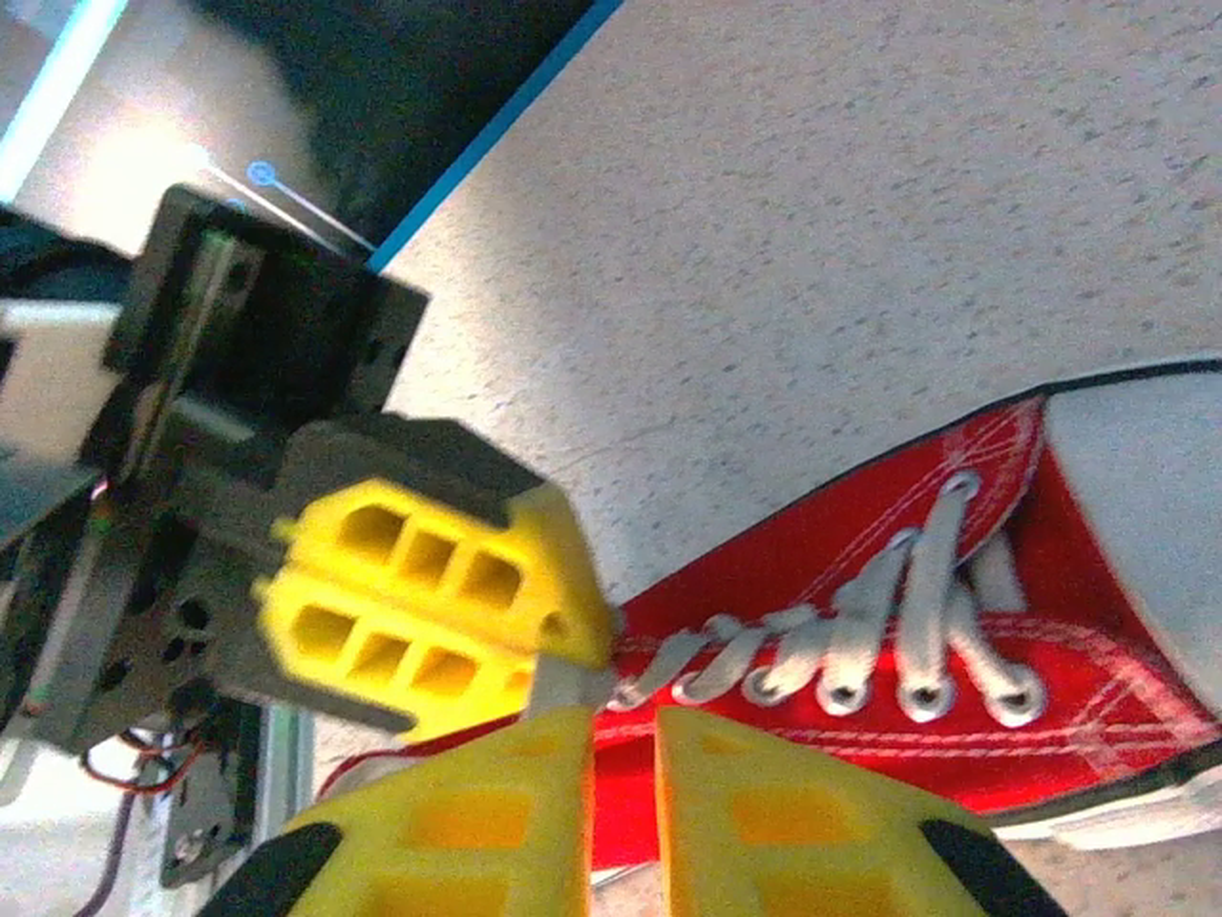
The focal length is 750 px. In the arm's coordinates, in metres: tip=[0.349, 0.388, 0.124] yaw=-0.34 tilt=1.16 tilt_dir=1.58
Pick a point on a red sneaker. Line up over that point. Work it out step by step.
Red sneaker: pixel (982, 619)
Spot straight below the gripper: (934, 832)
Error right in the image ≈ 0.031 m
Error up in the image ≈ 0.030 m
Image right, in the arm's axes = (cos(yaw), sin(yaw)) = (cos(-0.34), sin(-0.34)) = (0.943, -0.333)
Image up, in the arm's axes = (-sin(yaw), cos(yaw)) = (0.333, 0.943)
Move = error right · image right + error up · image up = 0.031 · (0.943, -0.333) + 0.030 · (0.333, 0.943) = (0.039, 0.018) m
Goal = tip + move = (0.349, 0.388) + (0.039, 0.018) = (0.388, 0.406) m
Distance to move = √(0.039² + 0.018²) = 0.043 m
Lined up before the move (within 0.02 m)? 0.043 ≥ 0.02, so no
